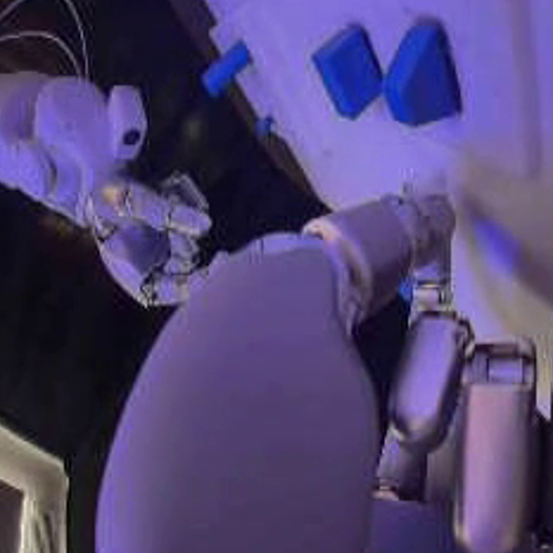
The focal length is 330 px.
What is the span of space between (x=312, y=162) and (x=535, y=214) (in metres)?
0.257

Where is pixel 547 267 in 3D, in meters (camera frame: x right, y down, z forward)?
(0.093, -0.005, 0.084)

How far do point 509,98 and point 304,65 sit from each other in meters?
0.129

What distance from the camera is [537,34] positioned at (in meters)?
0.044

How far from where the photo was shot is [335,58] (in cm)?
9.4

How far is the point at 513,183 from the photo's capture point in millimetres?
79

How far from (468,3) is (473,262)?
111 mm

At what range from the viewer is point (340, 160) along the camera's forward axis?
0.760 feet

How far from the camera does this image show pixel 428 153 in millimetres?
117

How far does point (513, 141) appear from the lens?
0.063 m

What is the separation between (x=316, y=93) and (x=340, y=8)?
8.2cm

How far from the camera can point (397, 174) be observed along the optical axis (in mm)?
158

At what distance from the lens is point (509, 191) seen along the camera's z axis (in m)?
0.083

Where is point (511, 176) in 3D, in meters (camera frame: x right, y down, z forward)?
(0.070, -0.027, 0.078)

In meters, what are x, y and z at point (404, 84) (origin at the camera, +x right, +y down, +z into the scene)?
(0.029, -0.038, 0.068)

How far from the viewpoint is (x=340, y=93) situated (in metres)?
0.101
